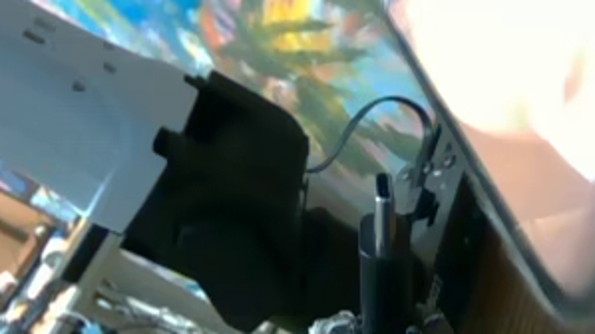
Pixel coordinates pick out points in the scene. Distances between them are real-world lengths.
[request] The point at 72,148 to the point at 64,263, how far?
[reply] About 46.1 in.
[request] What depth does the camera see the point at 237,317 at?
[reply] 11.7 in from the camera.
[request] If you measured straight from the point at 106,88 to the point at 48,26 with a ruler, what would you get?
[reply] It's about 1.4 in.
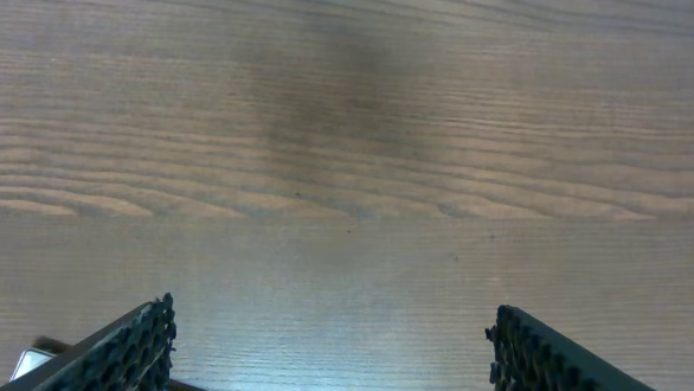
[request] The point at 159,149 to the point at 346,312, how far?
[reply] About 8.2 in.
[request] What depth does the camera see the point at 591,107 at?
[reply] 15.0 in from the camera.
[request] If you measured straight from the point at 132,15 to the point at 561,338 with a ruler, what would you get?
[reply] It's about 15.9 in.
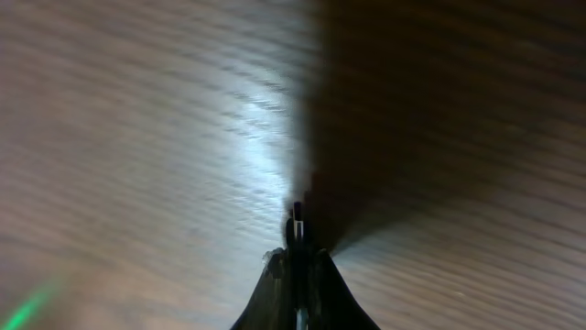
[request] The point at 527,205 to the point at 175,139, how far?
[reply] About 3.8 in.
[request] What depth does the camera see the point at 527,205 at?
[reply] 2.9 in from the camera.
[request] If you measured straight from the point at 56,199 to the point at 241,47 with a ruler, what would you get?
[reply] It's about 3.9 in.
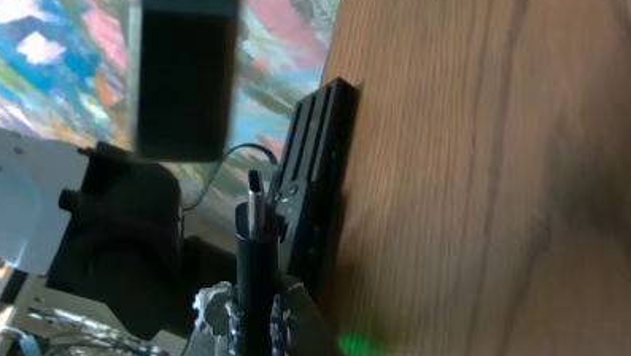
[request] The point at 224,305 to the point at 414,78, how far?
[reply] About 13.1 in.
[request] What depth does the camera see the point at 305,239 at?
[reply] 14.6 in from the camera.
[request] If you measured straight from the point at 43,142 to the point at 317,221 with a ruler, what would you get?
[reply] It's about 7.6 in.
